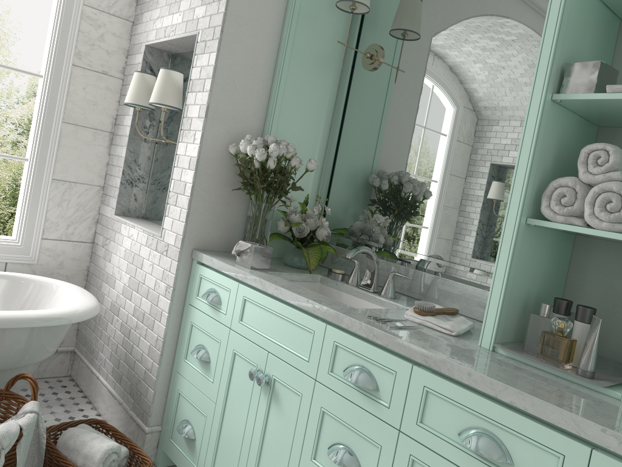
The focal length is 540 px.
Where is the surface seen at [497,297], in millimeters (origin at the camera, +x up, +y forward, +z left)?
(-285, 1779, -615)

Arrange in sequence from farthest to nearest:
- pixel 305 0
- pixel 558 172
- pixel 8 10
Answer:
pixel 8 10 → pixel 305 0 → pixel 558 172

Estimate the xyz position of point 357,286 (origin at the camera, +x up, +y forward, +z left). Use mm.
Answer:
(-361, 2586, -223)

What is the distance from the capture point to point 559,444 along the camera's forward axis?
1306 millimetres

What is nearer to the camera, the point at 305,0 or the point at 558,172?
the point at 558,172

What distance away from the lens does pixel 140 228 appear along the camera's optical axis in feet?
10.2

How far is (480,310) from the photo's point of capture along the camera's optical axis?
2.28m

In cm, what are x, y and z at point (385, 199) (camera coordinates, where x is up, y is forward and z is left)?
(6, 278, -38)

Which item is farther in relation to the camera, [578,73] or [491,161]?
[491,161]

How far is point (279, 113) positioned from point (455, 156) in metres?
0.97

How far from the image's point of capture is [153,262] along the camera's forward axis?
115 inches

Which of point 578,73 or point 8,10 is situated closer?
point 578,73

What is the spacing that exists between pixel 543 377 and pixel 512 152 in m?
1.03

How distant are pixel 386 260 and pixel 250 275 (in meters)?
0.74

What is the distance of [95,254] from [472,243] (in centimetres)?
248

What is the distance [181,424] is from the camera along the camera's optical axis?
8.52ft

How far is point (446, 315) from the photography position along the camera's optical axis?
2.08 m

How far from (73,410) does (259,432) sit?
63.1 inches

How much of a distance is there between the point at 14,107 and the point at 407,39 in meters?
6.86

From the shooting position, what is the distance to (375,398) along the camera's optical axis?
1.75m

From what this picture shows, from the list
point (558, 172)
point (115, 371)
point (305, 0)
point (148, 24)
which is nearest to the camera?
point (558, 172)

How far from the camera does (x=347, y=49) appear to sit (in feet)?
10.2

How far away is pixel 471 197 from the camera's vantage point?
240 cm
